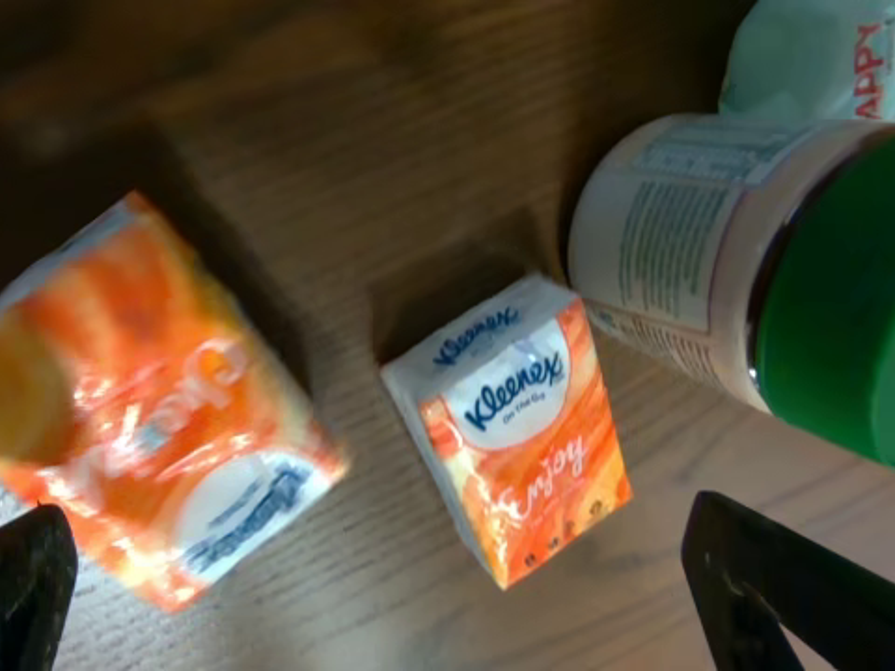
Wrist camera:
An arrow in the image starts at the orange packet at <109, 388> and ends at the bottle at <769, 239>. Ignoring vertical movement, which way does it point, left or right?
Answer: Right
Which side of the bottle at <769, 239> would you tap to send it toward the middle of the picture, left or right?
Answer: Right
